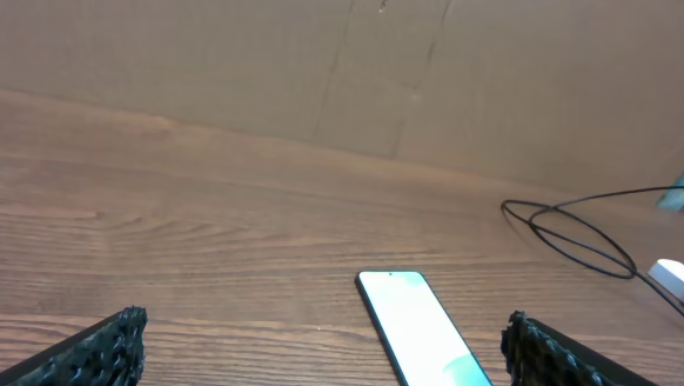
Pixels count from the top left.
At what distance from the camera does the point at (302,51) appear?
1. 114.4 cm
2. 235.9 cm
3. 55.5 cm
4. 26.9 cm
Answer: 3. 55.5 cm
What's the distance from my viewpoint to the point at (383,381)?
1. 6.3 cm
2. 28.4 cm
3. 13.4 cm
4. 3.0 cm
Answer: 2. 28.4 cm
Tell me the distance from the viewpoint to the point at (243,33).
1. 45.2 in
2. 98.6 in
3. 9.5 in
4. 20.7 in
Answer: 4. 20.7 in
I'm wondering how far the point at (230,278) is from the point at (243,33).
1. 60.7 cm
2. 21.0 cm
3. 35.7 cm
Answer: 3. 35.7 cm
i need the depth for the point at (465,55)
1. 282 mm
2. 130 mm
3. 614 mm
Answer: 3. 614 mm
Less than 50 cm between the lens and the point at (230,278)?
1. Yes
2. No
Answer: 1. Yes
